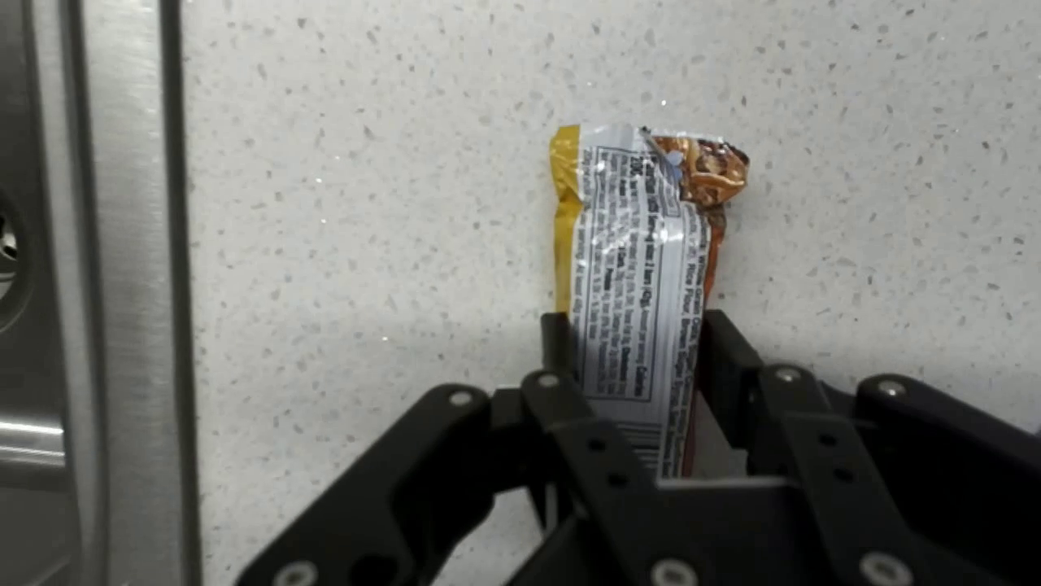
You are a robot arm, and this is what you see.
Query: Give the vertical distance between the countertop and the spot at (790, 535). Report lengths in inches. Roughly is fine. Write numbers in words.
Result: Four inches.
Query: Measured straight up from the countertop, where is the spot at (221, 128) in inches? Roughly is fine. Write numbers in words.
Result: Zero inches.
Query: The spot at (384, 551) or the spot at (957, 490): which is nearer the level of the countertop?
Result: The spot at (957, 490).
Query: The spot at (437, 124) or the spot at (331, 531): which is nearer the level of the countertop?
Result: The spot at (437, 124).
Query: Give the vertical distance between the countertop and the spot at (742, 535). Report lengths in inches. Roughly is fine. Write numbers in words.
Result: Four inches.
